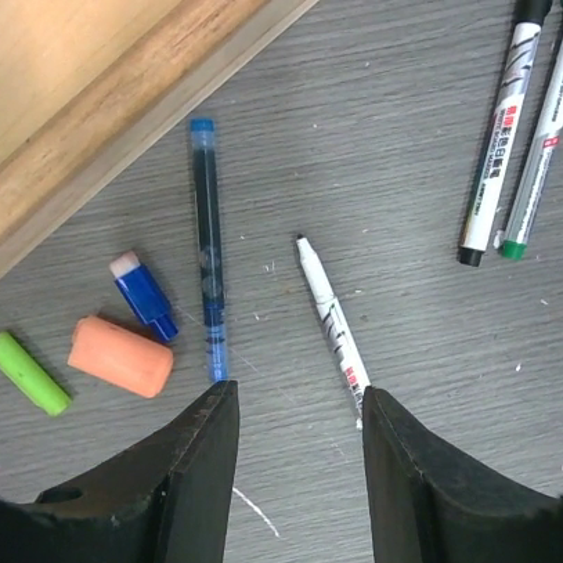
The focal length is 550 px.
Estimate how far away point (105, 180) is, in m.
0.223
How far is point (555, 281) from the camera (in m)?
0.253
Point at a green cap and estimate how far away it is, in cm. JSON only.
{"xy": [8, 356], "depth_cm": 23.0}
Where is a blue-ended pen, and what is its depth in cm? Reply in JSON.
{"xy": [202, 127], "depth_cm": 21.9}
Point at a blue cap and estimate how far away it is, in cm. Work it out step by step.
Position in the image: (137, 284)
Edge pixels: (128, 271), (171, 337)
Size in pixels = sqrt((171 - 128)^2 + (337 - 271)^2) = 79 px
Actual size ≈ 3.3 cm
Depth = focal length * actual size / size in pixels = 550 * 3.3 / 79 = 23.0 cm
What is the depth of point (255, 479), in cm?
26.3
